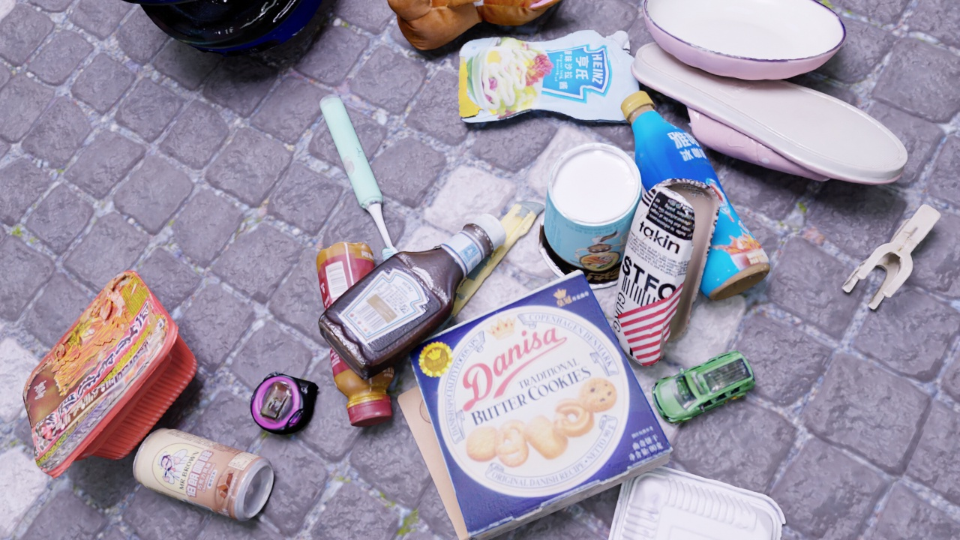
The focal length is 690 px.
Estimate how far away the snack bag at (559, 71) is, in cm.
73.8
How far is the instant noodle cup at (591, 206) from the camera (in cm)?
63.3
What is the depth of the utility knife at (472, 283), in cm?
69.2
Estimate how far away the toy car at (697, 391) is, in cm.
61.0
